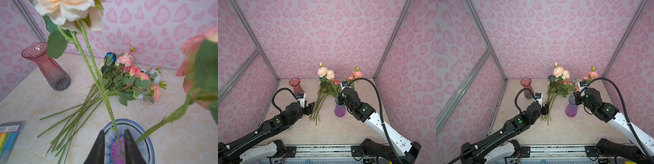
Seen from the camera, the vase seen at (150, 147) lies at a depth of 0.154 m.
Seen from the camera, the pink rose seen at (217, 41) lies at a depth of 0.074 m.
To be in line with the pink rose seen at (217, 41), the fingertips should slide 0.086 m right.
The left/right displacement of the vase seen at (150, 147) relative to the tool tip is 0.064 m right.
